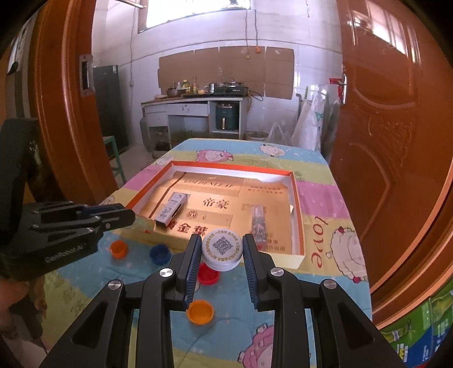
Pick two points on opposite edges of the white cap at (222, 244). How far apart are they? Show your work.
True size ≈ 3.1 cm
Endpoints: (222, 228), (222, 271)
Size in the image = 271 - 228 = 43 px
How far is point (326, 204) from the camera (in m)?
0.327
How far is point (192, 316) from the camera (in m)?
0.161
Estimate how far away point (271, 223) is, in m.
0.285
